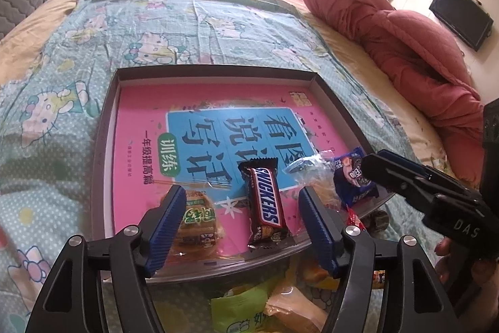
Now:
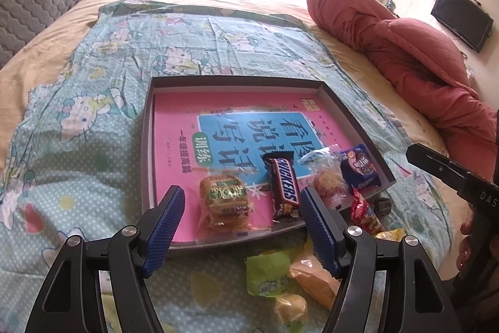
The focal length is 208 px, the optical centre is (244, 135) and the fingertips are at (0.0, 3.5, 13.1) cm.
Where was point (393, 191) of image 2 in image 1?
[391, 201]
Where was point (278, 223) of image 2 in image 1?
[255, 250]
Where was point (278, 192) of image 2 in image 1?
[256, 212]
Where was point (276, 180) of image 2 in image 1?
[254, 196]
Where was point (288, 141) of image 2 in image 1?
[272, 144]
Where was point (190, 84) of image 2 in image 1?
[161, 75]
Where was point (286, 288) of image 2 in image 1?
[261, 324]
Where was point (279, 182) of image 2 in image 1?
[258, 200]
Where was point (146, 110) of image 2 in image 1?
[106, 107]
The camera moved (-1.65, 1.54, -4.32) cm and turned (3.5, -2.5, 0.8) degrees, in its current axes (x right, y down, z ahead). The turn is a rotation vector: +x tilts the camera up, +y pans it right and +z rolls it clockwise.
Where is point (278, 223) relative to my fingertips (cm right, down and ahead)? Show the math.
In image 1: (255, 250)
Lens distortion: too large to triangulate
Estimated depth ≈ 17.7 cm
Right of the camera ≈ 3.2 cm
Down from the camera ≈ 8.1 cm
From the fingertips = (right, down, depth) − fingertips = (3.2, 8.1, 17.7) − (0.0, 3.5, 13.1) = (3.2, 4.6, 4.6) cm
Between the fingers? no
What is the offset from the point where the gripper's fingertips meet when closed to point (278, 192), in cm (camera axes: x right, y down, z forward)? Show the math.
In image 1: (256, 212)
Lens distortion: small
Without the rotation = (256, 212) rotated by (-3.5, 2.5, -0.8) degrees = (267, 227)
Disparity in y = 227 − 192 = 35 px
Pixels from centre = 227 − 135 = 92 px
Depth = (focal length × move down − pixels from centre × move ahead) ÷ disparity = (208 × 1.54 − 92 × (-4.32)) ÷ 35 = (320.32 − (-397.44)) ÷ 35 = 717.76 ÷ 35 = 20.5 cm
Right of the camera ≈ 3.4 cm
Down from the camera ≈ 5.9 cm
From the fingertips = (right, down, depth) − fingertips = (3.4, 5.9, 20.5) − (0.0, 3.5, 13.1) = (3.4, 2.4, 7.4) cm
Between the fingers? no
